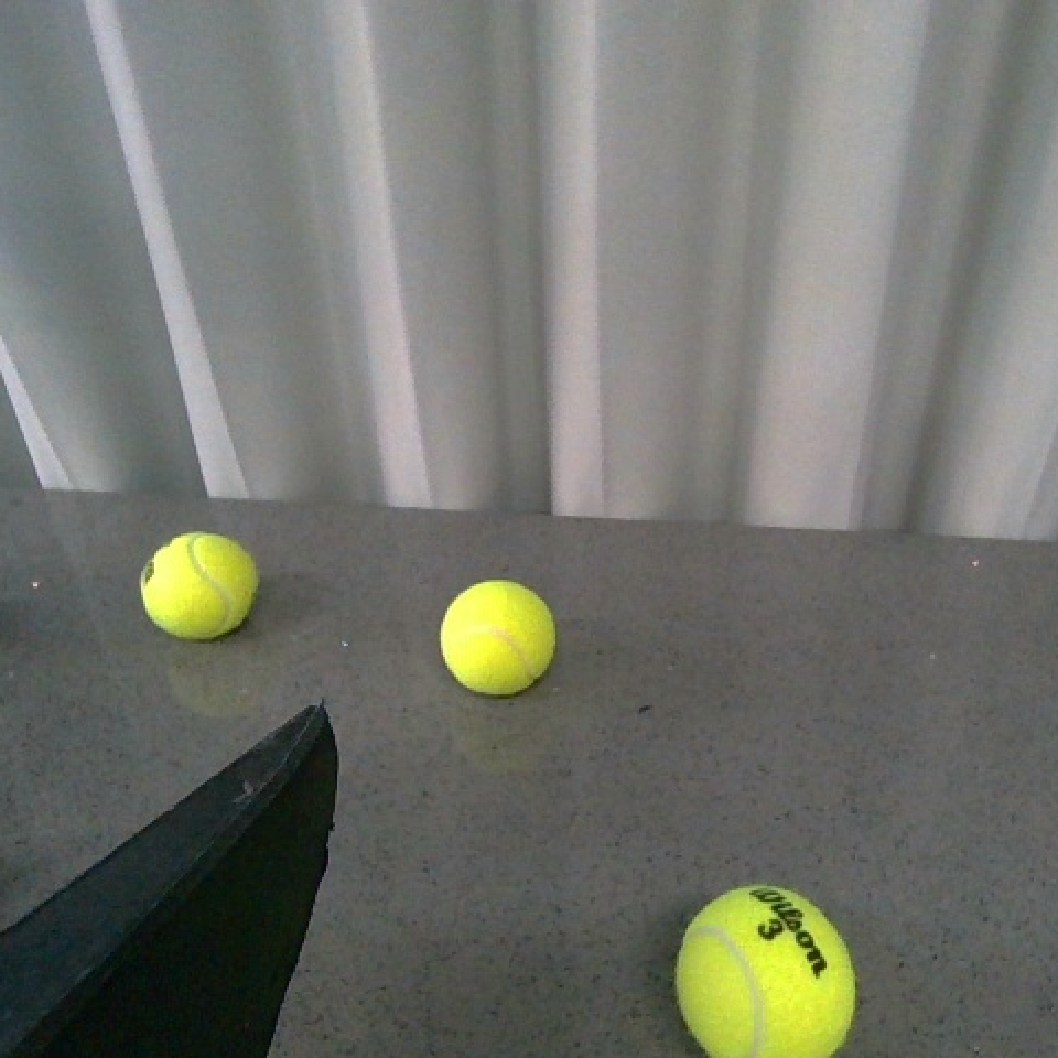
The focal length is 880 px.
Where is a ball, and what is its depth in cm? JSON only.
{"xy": [763, 975], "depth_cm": 31.7}
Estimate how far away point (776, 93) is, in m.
0.574
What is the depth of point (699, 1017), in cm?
32.4
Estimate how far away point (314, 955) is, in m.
0.381
